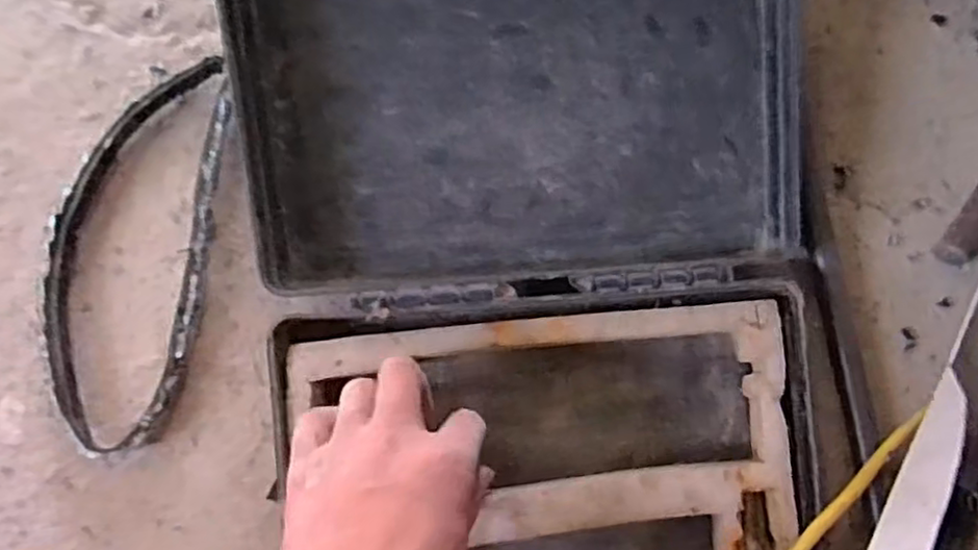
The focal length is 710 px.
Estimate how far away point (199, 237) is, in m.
0.379
